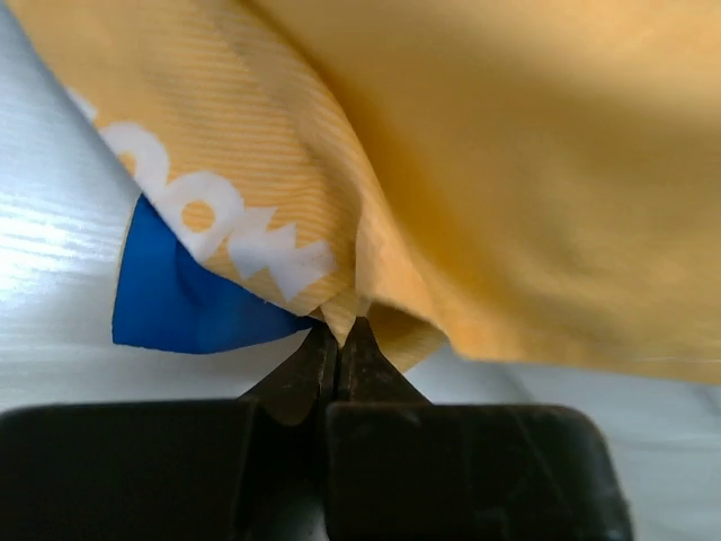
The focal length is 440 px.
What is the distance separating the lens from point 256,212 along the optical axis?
0.13 m

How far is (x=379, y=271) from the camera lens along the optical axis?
0.428 feet

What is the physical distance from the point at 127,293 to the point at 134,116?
52 mm

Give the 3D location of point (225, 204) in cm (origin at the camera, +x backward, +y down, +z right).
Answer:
(-13.3, -2.0, -4.2)

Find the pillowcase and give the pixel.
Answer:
(474,169)

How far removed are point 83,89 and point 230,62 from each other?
0.130ft

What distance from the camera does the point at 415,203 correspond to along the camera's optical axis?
0.16m

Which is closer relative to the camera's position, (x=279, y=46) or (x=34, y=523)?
(x=34, y=523)

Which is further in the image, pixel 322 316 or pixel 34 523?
pixel 322 316

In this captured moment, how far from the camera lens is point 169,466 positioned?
0.104 feet

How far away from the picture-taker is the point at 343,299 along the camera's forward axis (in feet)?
0.45

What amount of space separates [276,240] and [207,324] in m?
0.04

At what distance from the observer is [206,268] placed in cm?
13.3

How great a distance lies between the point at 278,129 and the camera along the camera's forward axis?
0.434 ft

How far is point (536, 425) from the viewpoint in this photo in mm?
33

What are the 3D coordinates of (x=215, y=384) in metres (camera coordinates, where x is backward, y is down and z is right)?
(-0.150, 0.039, -0.051)

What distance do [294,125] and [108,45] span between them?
53mm
